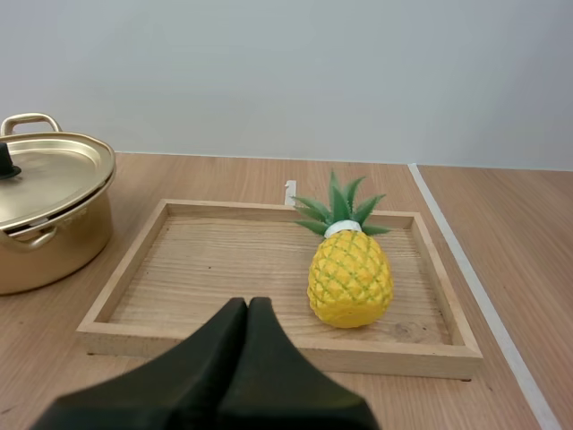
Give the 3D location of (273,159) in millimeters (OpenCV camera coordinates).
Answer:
(-21, -81, 479)

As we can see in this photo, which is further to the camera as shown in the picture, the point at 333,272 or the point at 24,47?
the point at 24,47

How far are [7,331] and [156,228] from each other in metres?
0.131

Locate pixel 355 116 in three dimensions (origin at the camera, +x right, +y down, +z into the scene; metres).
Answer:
(0.085, -0.130, 0.441)

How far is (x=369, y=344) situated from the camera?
22.1cm

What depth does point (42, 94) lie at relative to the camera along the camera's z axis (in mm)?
442

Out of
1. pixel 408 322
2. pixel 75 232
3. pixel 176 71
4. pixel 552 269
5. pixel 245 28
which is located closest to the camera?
pixel 408 322

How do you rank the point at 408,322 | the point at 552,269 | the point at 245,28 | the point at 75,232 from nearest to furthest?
the point at 408,322
the point at 75,232
the point at 552,269
the point at 245,28

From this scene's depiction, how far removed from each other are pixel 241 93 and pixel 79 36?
0.195m

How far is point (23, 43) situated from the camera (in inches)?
16.00

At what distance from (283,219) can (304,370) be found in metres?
0.279

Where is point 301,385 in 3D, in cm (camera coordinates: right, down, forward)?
(0.2, 2.9, 6.0)

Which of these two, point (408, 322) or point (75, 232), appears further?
point (75, 232)

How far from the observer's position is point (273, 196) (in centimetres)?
40.3

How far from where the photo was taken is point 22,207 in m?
0.251

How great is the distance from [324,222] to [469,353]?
138 millimetres

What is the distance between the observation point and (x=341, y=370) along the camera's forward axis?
22.8 centimetres

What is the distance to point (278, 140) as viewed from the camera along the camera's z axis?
465 mm

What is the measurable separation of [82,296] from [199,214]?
0.408 feet

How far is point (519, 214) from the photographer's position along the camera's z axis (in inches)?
15.13

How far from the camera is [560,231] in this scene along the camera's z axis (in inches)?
14.23

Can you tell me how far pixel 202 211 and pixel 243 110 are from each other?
165 mm

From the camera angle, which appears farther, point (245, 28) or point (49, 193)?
point (245, 28)
